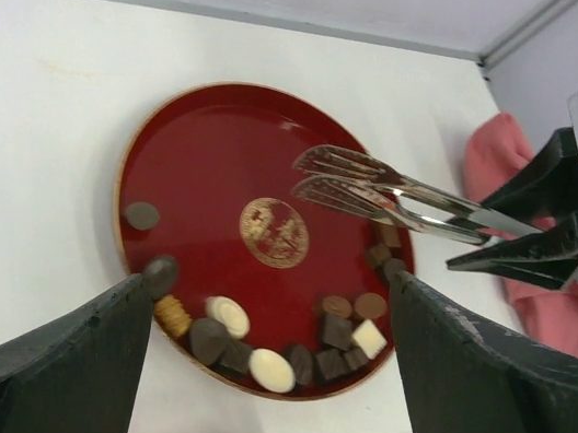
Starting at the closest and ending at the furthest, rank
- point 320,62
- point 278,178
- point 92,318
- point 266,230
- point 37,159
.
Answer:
point 92,318 < point 37,159 < point 266,230 < point 278,178 < point 320,62

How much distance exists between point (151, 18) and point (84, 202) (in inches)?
8.72

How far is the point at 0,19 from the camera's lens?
389 millimetres

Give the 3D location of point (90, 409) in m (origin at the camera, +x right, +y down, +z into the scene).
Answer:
(-0.041, 0.040, 0.096)

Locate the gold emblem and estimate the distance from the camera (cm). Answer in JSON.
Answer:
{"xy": [275, 234], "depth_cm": 43.8}

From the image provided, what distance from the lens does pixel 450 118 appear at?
686mm

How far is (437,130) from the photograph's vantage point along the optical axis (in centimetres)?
65.4

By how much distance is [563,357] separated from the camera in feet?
0.28

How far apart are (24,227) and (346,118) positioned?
1.211 ft

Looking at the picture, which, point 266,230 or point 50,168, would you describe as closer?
point 50,168

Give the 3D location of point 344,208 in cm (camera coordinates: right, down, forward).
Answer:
(3.3, -0.5, 28.9)

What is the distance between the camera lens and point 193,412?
13.36 inches

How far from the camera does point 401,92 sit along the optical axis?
2.131ft

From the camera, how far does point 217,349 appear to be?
0.35 meters

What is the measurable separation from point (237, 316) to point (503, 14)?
67.2cm

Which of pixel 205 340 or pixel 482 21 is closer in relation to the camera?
pixel 205 340

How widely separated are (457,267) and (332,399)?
0.507 ft

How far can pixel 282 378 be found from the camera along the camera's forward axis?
0.36 m
